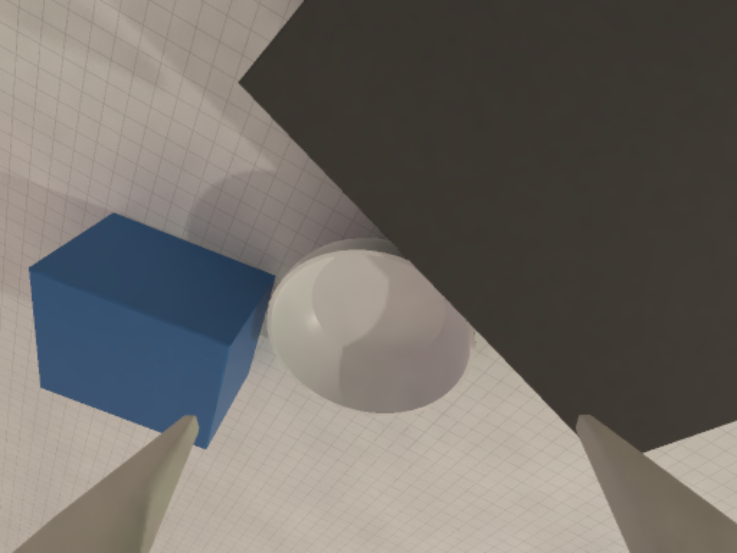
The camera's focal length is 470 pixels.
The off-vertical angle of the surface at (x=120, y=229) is 0°.
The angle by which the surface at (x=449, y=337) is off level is 50°.
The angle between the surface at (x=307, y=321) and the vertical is 43°.
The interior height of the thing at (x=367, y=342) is 0.03 m.
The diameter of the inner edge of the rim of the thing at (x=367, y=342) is 0.09 m.
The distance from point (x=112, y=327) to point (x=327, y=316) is 0.10 m.
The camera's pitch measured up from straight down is 34°.
